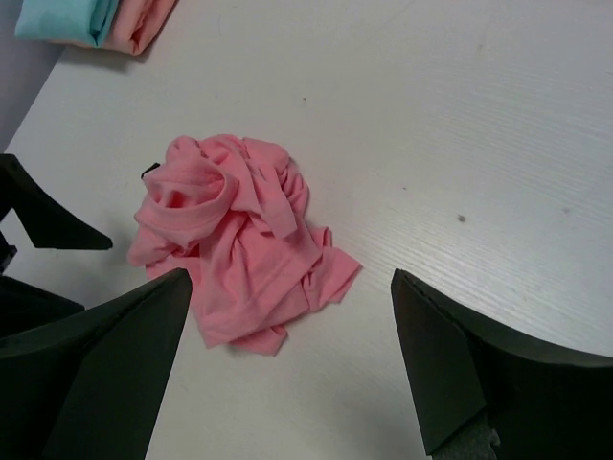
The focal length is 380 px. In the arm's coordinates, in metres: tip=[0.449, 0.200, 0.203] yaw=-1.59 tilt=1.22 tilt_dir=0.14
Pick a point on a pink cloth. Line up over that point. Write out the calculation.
Pink cloth: at (220, 216)
Where the gripper would land: (388, 316)
Error right in the picture ≈ -0.114 m
Error up in the picture ≈ 0.077 m
Picture right, in the arm's axes = (cos(yaw), sin(yaw)) = (cos(-1.59), sin(-1.59)) = (-0.019, -1.000)
Picture up, in the arm's axes = (-sin(yaw), cos(yaw)) = (1.000, -0.019)
Move = error right × picture right + error up × picture up = -0.114 × (-0.019, -1.000) + 0.077 × (1.000, -0.019) = (0.079, 0.113) m
Target = tip + move = (0.449, 0.200) + (0.079, 0.113) = (0.528, 0.313) m
Length of the move = √(0.079² + 0.113²) = 0.138 m
Lined up already (within 0.02 m)? 0.138 ≥ 0.02, so no
